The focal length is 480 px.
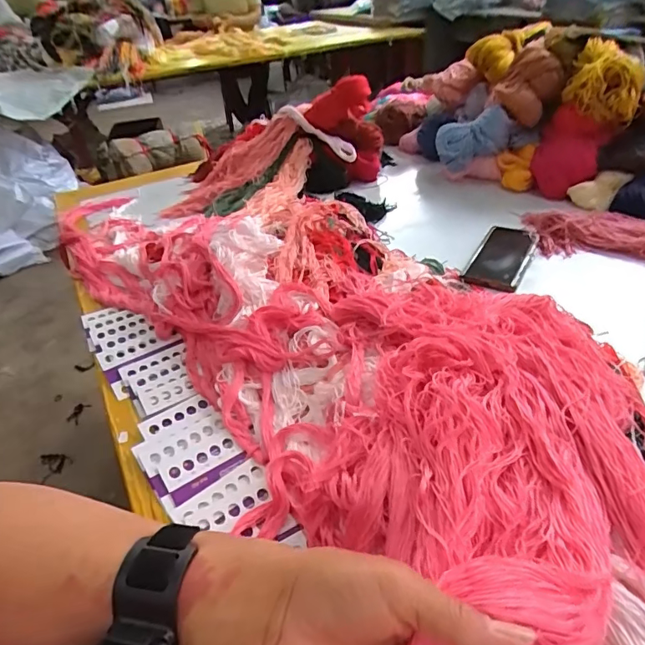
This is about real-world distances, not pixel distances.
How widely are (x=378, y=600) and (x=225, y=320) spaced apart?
0.37m

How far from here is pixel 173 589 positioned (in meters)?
0.25

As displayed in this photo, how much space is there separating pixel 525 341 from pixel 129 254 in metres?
0.59

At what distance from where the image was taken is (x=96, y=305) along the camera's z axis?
68.3 cm

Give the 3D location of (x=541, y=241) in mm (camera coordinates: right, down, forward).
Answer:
(327, -122, 712)

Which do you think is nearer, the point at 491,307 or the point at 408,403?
the point at 408,403

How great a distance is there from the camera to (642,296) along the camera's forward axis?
602mm

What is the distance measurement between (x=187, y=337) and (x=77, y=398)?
1.09m

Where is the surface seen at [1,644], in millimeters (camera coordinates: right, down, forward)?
(-174, 174, 258)

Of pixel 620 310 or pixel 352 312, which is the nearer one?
pixel 352 312

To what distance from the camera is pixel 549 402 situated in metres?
0.38

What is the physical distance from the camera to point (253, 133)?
3.377 feet

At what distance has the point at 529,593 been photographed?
0.23 metres

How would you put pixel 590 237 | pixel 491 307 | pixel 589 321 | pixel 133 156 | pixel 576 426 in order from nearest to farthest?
pixel 576 426
pixel 491 307
pixel 589 321
pixel 590 237
pixel 133 156

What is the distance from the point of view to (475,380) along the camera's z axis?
1.297ft

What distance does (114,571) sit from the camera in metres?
0.26

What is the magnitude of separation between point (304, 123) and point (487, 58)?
0.37 meters

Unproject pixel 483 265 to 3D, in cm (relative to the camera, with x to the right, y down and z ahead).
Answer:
(22.4, -8.0, 66.4)

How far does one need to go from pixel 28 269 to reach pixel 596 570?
8.084 feet

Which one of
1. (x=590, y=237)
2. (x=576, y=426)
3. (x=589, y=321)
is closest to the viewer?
(x=576, y=426)

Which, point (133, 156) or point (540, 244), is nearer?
point (540, 244)

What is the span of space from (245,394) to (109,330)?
0.815ft

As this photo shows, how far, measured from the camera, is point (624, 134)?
0.80 meters
